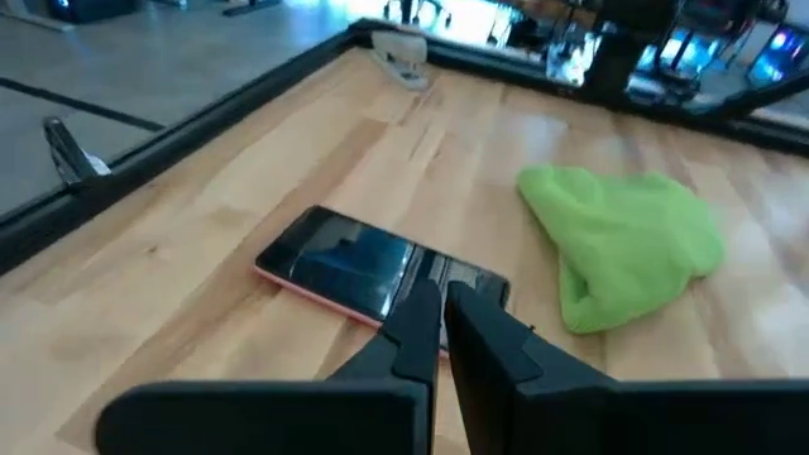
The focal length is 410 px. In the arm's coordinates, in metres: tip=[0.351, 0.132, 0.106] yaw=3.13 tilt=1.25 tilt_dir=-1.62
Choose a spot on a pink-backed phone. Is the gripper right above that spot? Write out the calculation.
Pink-backed phone: at (333, 305)
Spot straight below the gripper: below the image
Gap right in the image ≈ -0.042 m
Gap up in the image ≈ 0.086 m
Image right, in the arm's axes = (cos(yaw), sin(yaw)) = (cos(3.13), sin(3.13)) = (-1.000, 0.012)
Image up, in the arm's axes = (-sin(yaw), cos(yaw)) = (-0.012, -1.000)
Move = gap right * image right + gap up * image up = -0.042 * (-1.000, 0.012) + 0.086 * (-0.012, -1.000) = (0.041, -0.087) m
Target = tip + move = (0.351, 0.132) + (0.041, -0.087) = (0.392, 0.045) m
Distance to move = sqrt(0.041^2 + (-0.087)^2) = 0.096 m
Lined up (within 0.02 m)? 0.096 >= 0.02, so no
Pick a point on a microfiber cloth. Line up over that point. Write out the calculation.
Microfiber cloth: at (630, 225)
Spot straight below the gripper: below the image
Gap right in the image ≈ 0.150 m
Gap up in the image ≈ 0.148 m
Image right, in the arm's axes = (cos(yaw), sin(yaw)) = (cos(3.13), sin(3.13)) = (-1.000, 0.012)
Image up, in the arm's axes = (-sin(yaw), cos(yaw)) = (-0.012, -1.000)
Move = gap right * image right + gap up * image up = 0.150 * (-1.000, 0.012) + 0.148 * (-0.012, -1.000) = (-0.152, -0.146) m
Target = tip + move = (0.351, 0.132) + (-0.152, -0.146) = (0.199, -0.014) m
Distance to move = sqrt((-0.152)^2 + (-0.146)^2) = 0.211 m
Lined up before the move (within 0.02 m)? 0.211 >= 0.02, so no
